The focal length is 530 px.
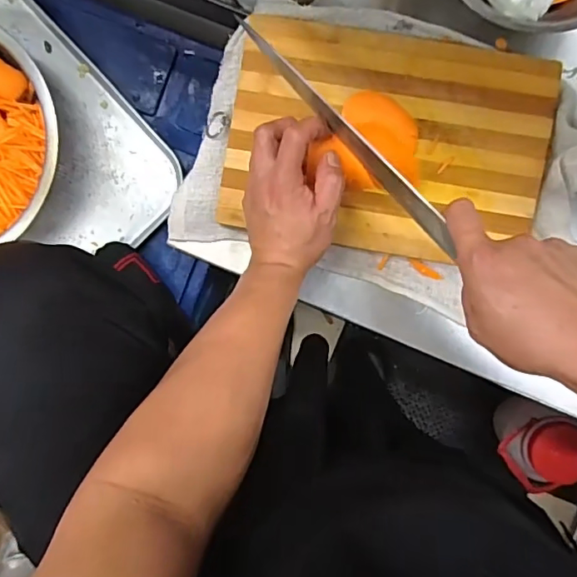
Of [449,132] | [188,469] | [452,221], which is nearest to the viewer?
[188,469]

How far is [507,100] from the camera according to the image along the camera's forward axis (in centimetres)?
50.4

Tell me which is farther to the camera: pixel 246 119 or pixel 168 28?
pixel 168 28

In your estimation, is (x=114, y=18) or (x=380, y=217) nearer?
(x=380, y=217)

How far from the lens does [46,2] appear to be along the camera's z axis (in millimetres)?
771

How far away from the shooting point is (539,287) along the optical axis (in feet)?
1.065

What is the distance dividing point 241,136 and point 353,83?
0.118 m

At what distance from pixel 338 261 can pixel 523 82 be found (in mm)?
238

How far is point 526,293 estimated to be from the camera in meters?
0.326

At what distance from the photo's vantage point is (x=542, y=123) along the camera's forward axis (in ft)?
1.659

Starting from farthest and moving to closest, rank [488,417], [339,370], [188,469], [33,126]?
1. [488,417]
2. [33,126]
3. [339,370]
4. [188,469]

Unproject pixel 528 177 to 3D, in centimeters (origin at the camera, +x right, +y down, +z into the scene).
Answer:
(22.7, -10.6, 51.5)

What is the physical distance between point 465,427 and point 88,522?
1231mm

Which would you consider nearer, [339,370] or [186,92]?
[339,370]

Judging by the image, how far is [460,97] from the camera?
1.651ft

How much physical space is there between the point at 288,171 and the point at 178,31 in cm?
48.2

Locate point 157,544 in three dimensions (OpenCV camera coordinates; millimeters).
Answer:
(-66, 129, 266)

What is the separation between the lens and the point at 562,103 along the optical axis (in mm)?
511

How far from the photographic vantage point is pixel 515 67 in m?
0.508

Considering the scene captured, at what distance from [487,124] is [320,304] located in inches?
9.08

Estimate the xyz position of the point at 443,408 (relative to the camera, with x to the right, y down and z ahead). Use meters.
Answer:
(0.386, 0.301, 1.362)

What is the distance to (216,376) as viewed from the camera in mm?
367

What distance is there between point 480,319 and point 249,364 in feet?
0.527
